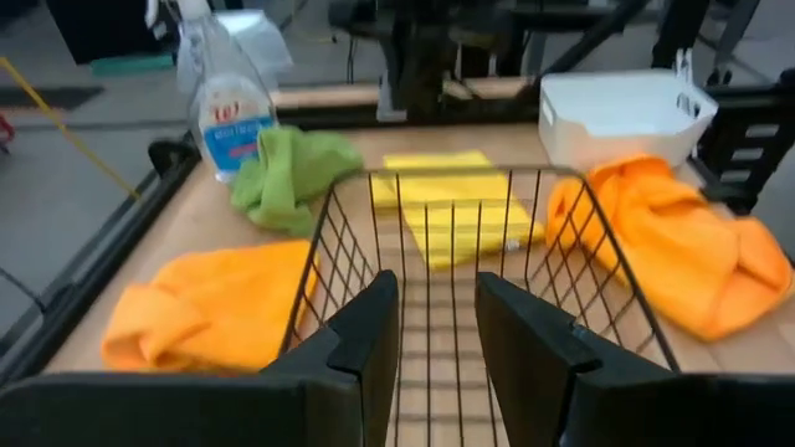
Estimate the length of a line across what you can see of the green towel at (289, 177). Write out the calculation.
True size ≈ 15.4 cm
Edge pixels: (255, 223), (323, 132)
Apparent size = √((323 - 255)² + (223 - 132)²) = 114 px
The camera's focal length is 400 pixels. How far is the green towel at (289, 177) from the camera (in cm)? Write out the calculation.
Depth = focal length · true size / apparent size = 400 · 15.4 / 114 = 54.0 cm
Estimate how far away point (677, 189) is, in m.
0.460
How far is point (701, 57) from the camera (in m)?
2.806
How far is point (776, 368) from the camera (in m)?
0.344
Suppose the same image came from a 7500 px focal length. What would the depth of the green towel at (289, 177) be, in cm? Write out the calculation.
Depth = focal length · true size / apparent size = 7500 · 15.4 / 114 = 1013.2 cm
